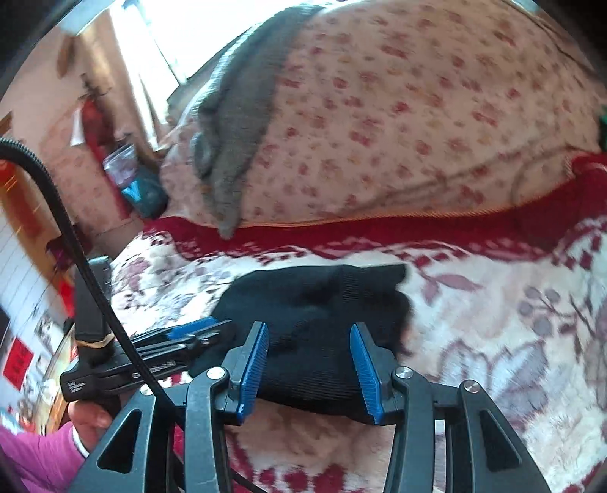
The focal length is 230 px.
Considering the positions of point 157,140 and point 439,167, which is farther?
point 157,140

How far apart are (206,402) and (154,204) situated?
1.316 m

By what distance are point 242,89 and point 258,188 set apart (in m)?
0.292

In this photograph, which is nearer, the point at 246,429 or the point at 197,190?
the point at 246,429

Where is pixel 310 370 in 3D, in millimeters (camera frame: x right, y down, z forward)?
(4, 73, 158)

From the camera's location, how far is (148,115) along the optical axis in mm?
745

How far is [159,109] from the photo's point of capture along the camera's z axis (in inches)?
30.80

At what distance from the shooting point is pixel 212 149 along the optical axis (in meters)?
0.565

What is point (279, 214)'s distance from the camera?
0.556 m

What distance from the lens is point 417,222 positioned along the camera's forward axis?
1.227ft

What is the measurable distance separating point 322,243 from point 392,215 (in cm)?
14.4

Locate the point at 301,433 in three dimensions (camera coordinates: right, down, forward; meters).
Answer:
(-0.003, 0.148, 0.173)

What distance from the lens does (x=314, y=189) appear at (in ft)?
1.585

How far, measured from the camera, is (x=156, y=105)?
2.481 feet

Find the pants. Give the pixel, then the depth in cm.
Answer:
(326,314), 19.7 cm

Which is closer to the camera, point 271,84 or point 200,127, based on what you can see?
point 271,84

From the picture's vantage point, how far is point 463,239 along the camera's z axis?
0.297m

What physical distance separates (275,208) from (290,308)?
0.388 meters
